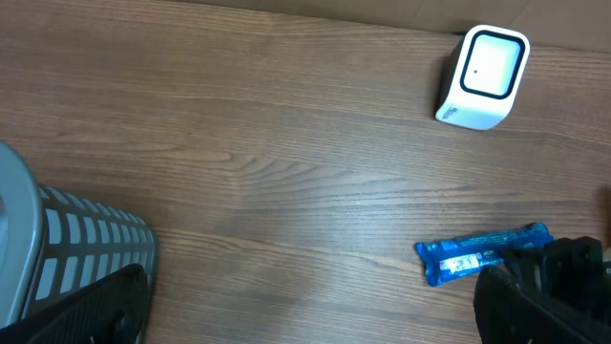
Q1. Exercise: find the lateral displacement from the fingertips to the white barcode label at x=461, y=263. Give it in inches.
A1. right: 8.3in

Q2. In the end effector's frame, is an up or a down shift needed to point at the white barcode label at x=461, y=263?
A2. down

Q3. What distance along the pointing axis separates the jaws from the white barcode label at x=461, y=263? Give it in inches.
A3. 10.0in

